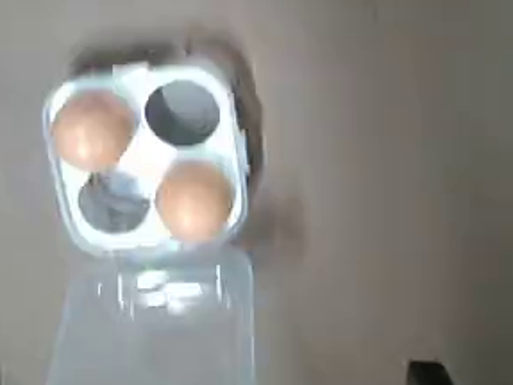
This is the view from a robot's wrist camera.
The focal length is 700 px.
For my lab report, what is the width of the brown egg at (x=195, y=190) (mm)?

I'd put it at 42 mm.

